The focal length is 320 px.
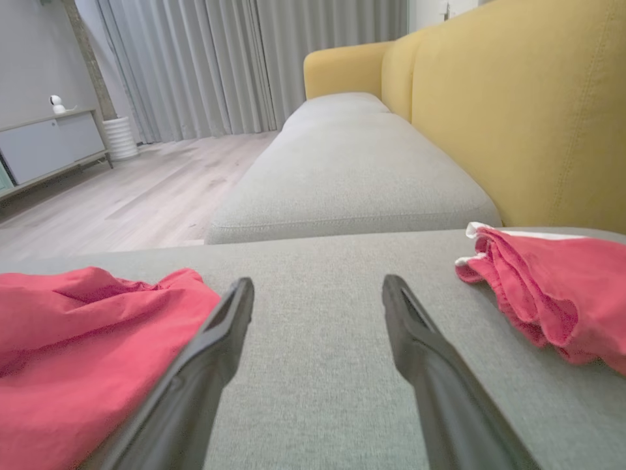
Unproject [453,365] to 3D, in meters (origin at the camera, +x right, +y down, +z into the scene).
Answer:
(0.031, 0.029, 0.069)

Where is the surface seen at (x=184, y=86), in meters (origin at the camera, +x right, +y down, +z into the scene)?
(-1.360, -1.570, 3.514)

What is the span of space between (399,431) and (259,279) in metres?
0.199

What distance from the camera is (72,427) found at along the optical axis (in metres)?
0.169

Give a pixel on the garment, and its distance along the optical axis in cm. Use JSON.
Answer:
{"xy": [59, 339], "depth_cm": 22.5}

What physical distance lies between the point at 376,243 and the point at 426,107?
0.988 metres

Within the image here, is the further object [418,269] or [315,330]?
[418,269]

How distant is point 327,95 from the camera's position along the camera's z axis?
245.1 centimetres

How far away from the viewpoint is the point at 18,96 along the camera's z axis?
92.20 inches

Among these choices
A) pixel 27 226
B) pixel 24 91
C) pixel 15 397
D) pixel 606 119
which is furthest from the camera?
pixel 24 91

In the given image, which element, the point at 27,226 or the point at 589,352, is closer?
the point at 589,352

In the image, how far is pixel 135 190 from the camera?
6.935ft

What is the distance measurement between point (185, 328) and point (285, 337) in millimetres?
75

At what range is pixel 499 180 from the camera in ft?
2.048

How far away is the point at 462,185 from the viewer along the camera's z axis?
23.99 inches

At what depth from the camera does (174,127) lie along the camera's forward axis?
3712mm

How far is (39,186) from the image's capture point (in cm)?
250.1

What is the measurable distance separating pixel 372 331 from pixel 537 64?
528 mm
